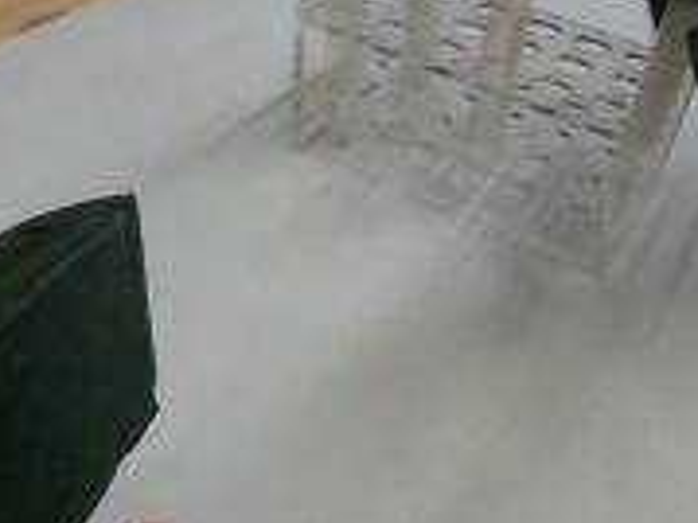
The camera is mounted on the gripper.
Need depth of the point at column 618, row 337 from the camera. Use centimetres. about 32.3 centimetres
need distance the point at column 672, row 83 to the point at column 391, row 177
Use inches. about 6.7 inches
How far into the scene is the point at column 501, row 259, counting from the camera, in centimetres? about 35.4 centimetres
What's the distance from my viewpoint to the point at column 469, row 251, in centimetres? about 35.6 centimetres
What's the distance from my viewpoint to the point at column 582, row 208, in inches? about 13.2 inches
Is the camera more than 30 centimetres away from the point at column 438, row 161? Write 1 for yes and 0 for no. 1
